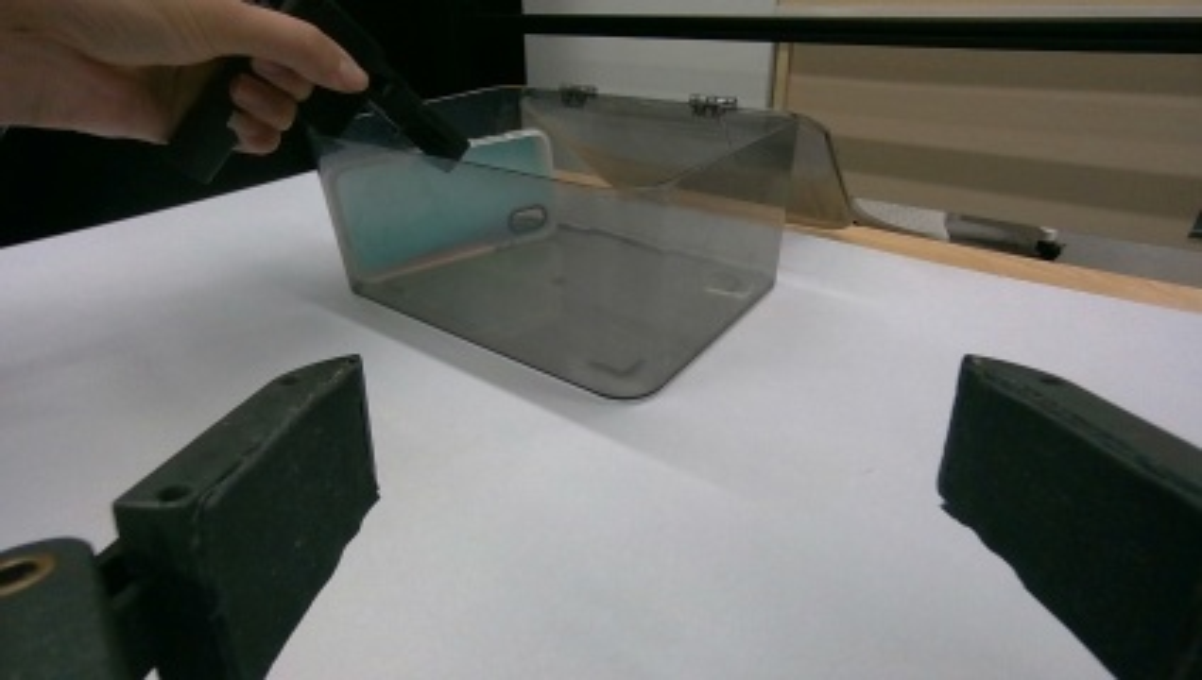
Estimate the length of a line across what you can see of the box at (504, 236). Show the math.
Actual size ~ 25.0 cm
Opposite edges: (335, 225), (777, 255)
Size in the image = sqrt((777 - 335)**2 + (255 - 225)**2) = 443 px
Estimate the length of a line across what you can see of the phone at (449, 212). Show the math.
Actual size ~ 4.4 cm
Opposite edges: (438, 162), (459, 256)
Size in the image = sqrt((459 - 438)**2 + (256 - 162)**2) = 96 px
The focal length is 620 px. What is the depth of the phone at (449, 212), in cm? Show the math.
Depth = focal length * actual size / size in the image = 620 * 4.4 / 96 = 28.4 cm
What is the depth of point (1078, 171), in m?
1.163
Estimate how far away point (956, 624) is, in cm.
18.0
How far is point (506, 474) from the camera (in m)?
0.240
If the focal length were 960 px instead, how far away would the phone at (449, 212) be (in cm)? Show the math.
Depth = focal length * actual size / size in the image = 960 * 4.4 / 96 = 44.0 cm
